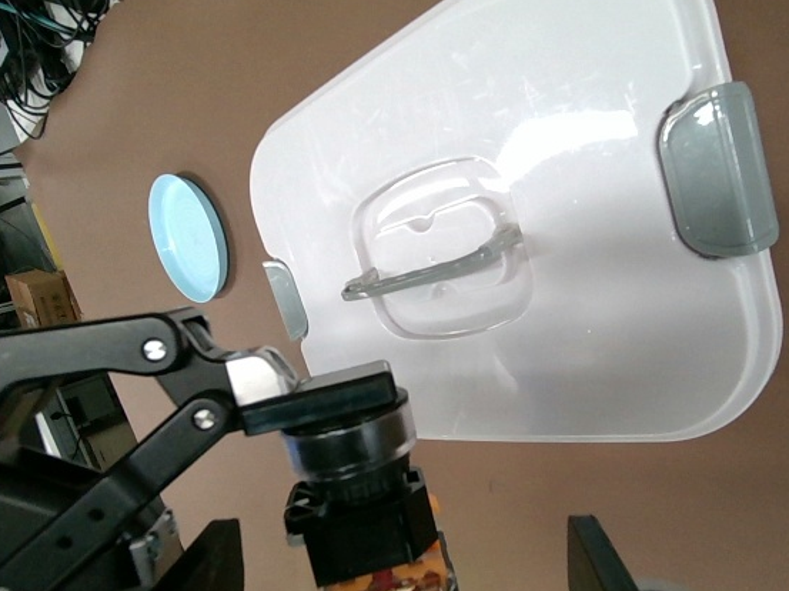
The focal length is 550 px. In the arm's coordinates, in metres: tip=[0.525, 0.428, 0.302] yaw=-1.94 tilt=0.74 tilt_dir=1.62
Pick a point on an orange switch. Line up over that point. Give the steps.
Orange switch: pixel (377, 551)
Spot straight below the gripper: (610, 357)
Gap right in the picture: about -0.010 m
Gap up in the picture: about -0.013 m
Picture right, in the arm's axes = (cos(yaw), sin(yaw)) = (cos(-1.94), sin(-1.94)) = (-0.361, -0.933)
Picture up, in the arm's axes = (-sin(yaw), cos(yaw)) = (0.933, -0.361)
Move = gap right * picture right + gap up * picture up = -0.010 * (-0.361, -0.933) + (-0.013) * (0.933, -0.361) = (-0.009, 0.014) m
Goal = tip + move = (0.525, 0.428) + (-0.009, 0.014) = (0.516, 0.442) m
Distance to move = sqrt((-0.009)^2 + 0.014^2) = 0.017 m
Already lined up (within 0.02 m)? 0.017 < 0.02, so yes
